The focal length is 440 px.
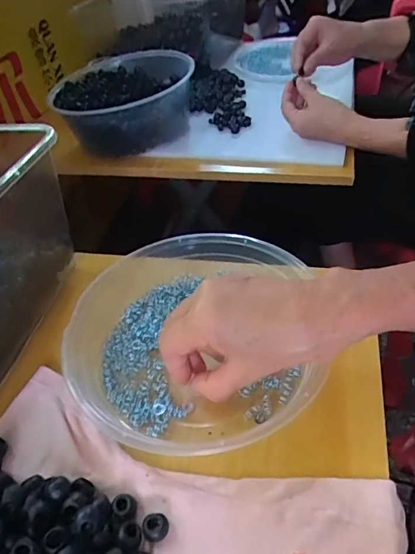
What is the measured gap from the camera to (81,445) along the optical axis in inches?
12.04

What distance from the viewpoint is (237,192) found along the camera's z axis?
77.3 centimetres

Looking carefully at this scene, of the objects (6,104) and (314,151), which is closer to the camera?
(314,151)

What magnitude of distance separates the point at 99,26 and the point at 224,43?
0.269 meters

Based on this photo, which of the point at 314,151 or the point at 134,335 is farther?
the point at 314,151

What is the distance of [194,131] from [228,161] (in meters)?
0.091

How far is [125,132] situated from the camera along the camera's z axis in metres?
0.652

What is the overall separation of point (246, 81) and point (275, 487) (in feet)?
2.449

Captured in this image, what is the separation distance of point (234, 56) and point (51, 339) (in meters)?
0.694

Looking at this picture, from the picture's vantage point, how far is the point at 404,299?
26.7 centimetres

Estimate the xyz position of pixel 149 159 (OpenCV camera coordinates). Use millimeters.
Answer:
(-90, -184, 682)

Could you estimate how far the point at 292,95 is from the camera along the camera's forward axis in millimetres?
652

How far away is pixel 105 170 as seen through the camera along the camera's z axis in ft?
2.281

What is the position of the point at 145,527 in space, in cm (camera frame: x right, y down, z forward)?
(-3.7, 15.0, 26.0)

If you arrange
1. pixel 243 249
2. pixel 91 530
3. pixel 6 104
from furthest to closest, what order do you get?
pixel 6 104 > pixel 243 249 > pixel 91 530

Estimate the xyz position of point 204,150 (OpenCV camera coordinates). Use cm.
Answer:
(-0.5, -19.6, 67.5)

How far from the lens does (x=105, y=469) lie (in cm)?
29.1

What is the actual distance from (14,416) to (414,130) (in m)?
0.557

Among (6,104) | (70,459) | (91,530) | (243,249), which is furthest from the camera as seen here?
(6,104)

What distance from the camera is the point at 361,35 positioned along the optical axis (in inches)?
25.86

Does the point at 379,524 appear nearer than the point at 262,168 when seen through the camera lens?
Yes

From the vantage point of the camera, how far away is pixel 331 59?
2.272ft

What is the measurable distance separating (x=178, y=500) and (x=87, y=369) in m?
0.119
